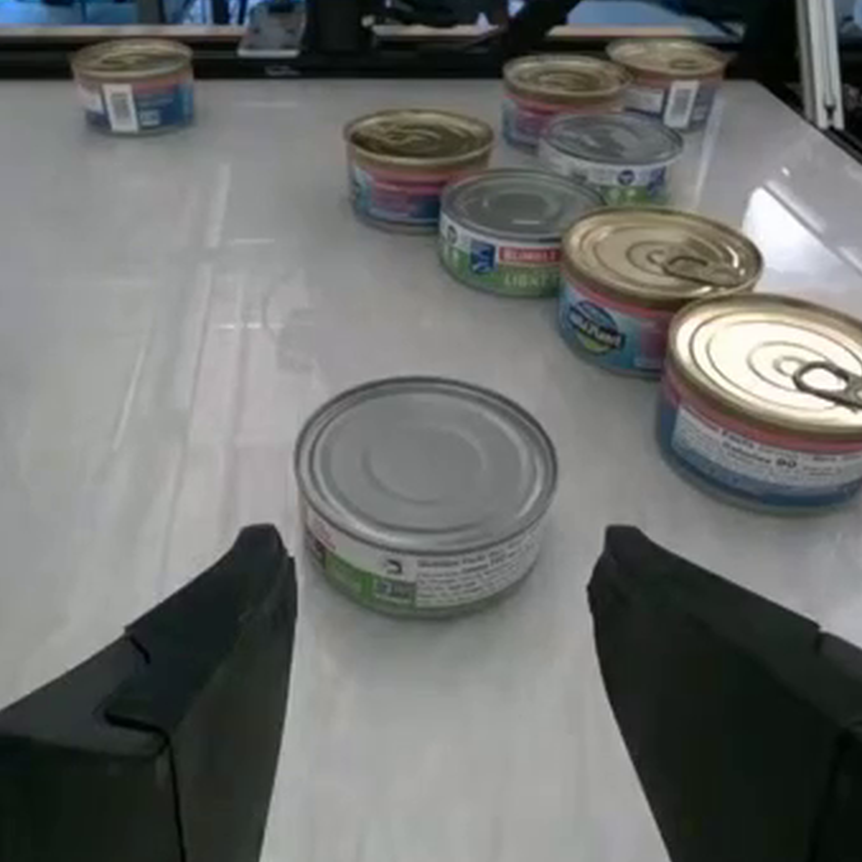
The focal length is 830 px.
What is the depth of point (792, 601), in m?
0.320
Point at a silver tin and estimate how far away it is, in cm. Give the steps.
Position in the image: (431, 494)
Opposite edges: (298, 497), (553, 497)
Size in the image = 553 − 298 = 255 px
True size ≈ 9.1 cm
Depth = focal length × true size / size in the image = 830 × 9.1 / 255 = 29.6 cm
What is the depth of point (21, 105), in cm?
77.7
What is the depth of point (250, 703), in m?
0.080
